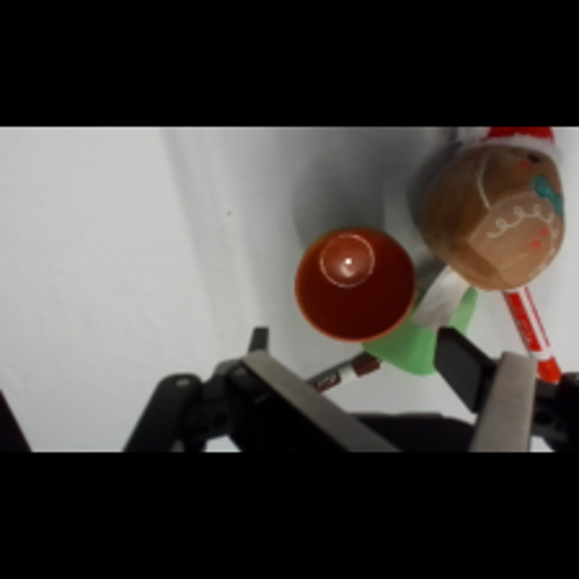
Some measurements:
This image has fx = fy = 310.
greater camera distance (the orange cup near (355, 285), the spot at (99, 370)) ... the spot at (99, 370)
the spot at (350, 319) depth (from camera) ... 24.9 cm
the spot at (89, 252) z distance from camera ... 32.9 cm
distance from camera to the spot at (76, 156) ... 30.0 cm
